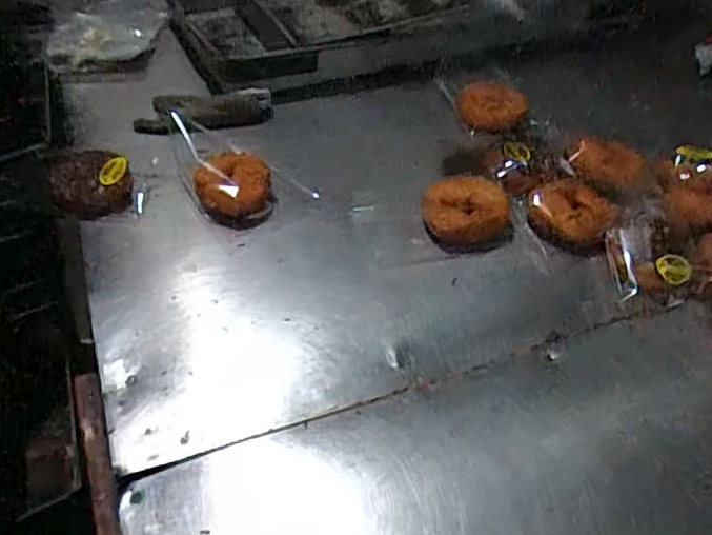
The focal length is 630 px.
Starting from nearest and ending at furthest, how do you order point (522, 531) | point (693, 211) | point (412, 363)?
point (522, 531) → point (412, 363) → point (693, 211)

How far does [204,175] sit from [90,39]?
17.56 inches

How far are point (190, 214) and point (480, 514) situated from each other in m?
0.472

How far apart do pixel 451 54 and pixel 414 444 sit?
620 mm

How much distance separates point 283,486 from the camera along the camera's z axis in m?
0.509

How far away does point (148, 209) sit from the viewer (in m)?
0.777

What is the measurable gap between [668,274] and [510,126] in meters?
0.373

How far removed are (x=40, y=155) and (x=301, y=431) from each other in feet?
1.589

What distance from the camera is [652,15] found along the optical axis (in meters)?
0.915

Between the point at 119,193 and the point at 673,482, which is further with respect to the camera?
the point at 119,193

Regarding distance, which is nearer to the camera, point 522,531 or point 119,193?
point 522,531

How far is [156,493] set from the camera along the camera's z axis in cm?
50.3

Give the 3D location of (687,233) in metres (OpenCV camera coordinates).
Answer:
(0.355, -0.037, 0.678)

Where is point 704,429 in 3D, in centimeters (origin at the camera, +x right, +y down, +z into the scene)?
(30.4, 14.1, 55.3)

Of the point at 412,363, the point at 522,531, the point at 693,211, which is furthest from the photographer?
the point at 693,211

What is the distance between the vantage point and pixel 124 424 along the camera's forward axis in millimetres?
549

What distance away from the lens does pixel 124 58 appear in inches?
41.39

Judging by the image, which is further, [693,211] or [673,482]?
[693,211]

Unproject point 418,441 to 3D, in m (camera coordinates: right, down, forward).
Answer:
(0.053, 0.149, 0.540)

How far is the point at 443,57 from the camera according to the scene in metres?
0.933

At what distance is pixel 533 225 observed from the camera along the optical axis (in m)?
0.719

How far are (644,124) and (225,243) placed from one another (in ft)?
2.367

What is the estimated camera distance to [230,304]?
2.132 feet
